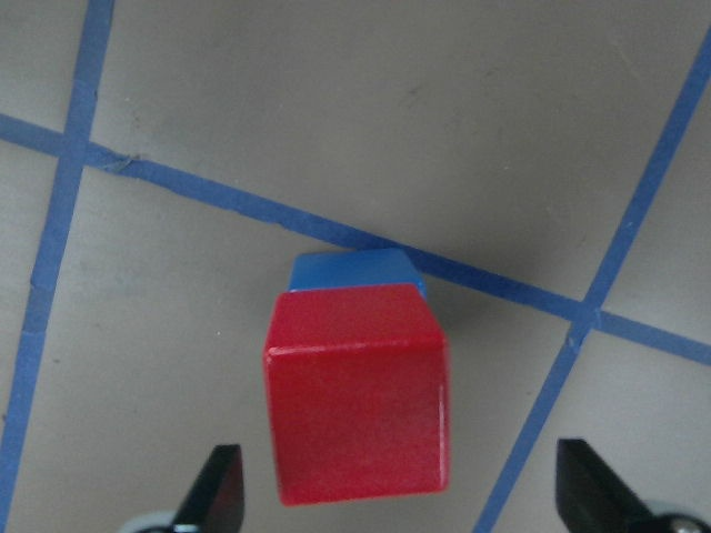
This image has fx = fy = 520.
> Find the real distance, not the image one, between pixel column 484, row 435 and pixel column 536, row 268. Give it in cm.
Approximately 8.8 cm.
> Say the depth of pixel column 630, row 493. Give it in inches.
Approximately 4.5 in.
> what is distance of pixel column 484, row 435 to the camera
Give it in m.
Approximately 0.257 m.
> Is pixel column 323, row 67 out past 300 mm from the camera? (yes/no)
No.
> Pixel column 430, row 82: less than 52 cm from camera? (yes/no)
Yes.
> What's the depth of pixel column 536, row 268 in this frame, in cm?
Approximately 23.5 cm.
